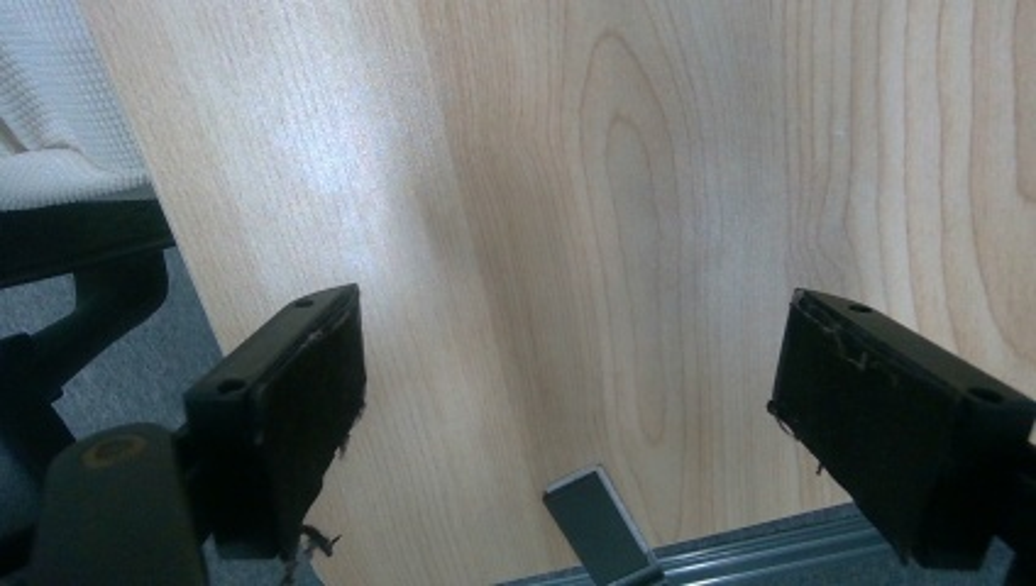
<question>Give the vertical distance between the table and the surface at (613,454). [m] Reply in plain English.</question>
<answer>It's 0.000 metres up.</answer>
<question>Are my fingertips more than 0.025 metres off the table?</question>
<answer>Yes</answer>
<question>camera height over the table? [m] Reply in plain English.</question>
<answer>The camera is at 0.144 metres.</answer>
